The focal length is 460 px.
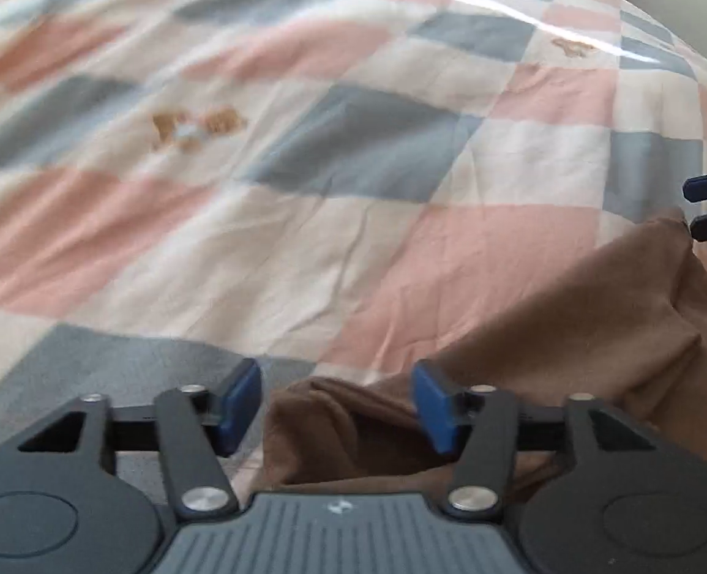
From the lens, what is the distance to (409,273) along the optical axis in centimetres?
24.9

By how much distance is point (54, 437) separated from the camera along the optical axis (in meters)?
0.075

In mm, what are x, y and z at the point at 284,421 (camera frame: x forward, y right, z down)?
(166, -25, 50)

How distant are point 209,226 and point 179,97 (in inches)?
5.24

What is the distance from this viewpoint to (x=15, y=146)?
260mm

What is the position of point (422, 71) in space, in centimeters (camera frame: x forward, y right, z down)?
(36.2, 5.9, -18.3)

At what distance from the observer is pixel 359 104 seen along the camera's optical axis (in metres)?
0.323

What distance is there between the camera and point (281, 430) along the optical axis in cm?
16.6

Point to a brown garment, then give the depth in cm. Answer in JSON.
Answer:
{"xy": [594, 333], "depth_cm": 21.3}

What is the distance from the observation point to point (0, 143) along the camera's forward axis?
260 millimetres

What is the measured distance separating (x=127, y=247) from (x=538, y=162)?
28.0cm

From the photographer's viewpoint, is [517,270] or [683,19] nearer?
[517,270]

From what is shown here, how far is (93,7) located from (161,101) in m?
0.232

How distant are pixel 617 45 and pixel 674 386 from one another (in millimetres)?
457

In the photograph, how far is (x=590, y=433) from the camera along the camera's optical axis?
7.7cm

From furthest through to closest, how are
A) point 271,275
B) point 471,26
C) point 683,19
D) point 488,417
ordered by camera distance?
1. point 683,19
2. point 471,26
3. point 271,275
4. point 488,417

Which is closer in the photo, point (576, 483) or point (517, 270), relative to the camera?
point (576, 483)

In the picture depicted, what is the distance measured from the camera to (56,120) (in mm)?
280
